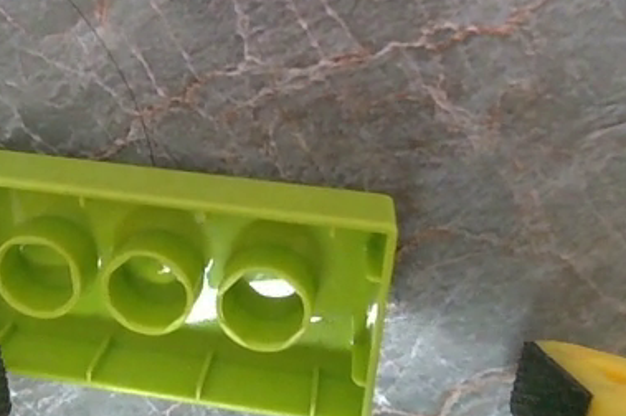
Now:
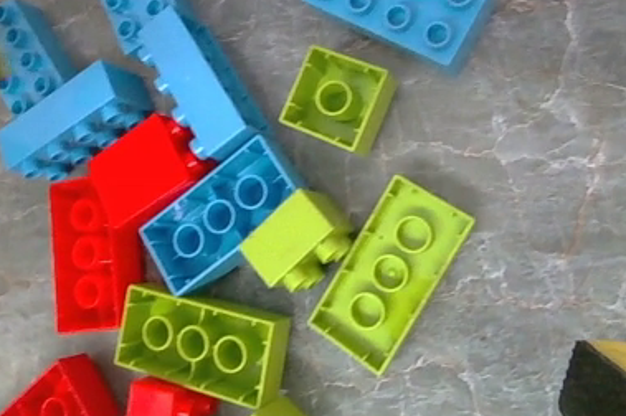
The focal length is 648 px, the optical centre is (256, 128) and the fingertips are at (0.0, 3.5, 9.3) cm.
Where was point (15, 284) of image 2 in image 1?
out of view
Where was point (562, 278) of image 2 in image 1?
[123, 65]
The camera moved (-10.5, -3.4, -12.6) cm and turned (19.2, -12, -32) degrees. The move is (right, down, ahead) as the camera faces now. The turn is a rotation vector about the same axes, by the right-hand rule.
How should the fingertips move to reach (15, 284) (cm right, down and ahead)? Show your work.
Match in image 1: out of view, so can't triangulate
Depth ~ 31.0 cm
Right of the camera = (x - centre x) * depth / focal length = (15 - 256) * 31.0 / 648 = -11.5 cm
Down from the camera = (y - centre y) * depth / focal length = (284 - 128) * 31.0 / 648 = 7.5 cm
From the fingertips = (right, down, depth) - fingertips = (-11.5, 7.5, 31.0) - (0.0, 3.5, 9.3) = (-11.5, 4.0, 21.7) cm
Is that point where the fingertips would close? no
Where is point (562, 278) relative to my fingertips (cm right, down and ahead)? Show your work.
Match in image 1: (123, 65)
Lens distortion: small
Corrected for the turn = (123, 65) rotated by (-19.2, 12, 32) degrees = (248, 250)
Shift in x = 248 - 562 = -314 px
Pixels from centre = 248 - 256 = -8 px
Depth = (focal length * move right - pixels from centre * move ahead) / shift = (648 * (-10.5) - (-8) * (-12.6)) / (-314) = (-6804 - 100.8) / (-314) = -6904.8 / (-314) = 22.0 cm
Right of the camera = (x - centre x) * depth / focal length = (562 - 256) * 22.0 / 648 = 10.4 cm
Down from the camera = (y - centre y) * depth / focal length = (278 - 128) * 22.0 / 648 = 5.1 cm
From the fingertips = (right, down, depth) - fingertips = (10.4, 5.1, 22.0) - (0.0, 3.5, 9.3) = (10.4, 1.6, 12.7) cm
Is that point where the fingertips would close? no
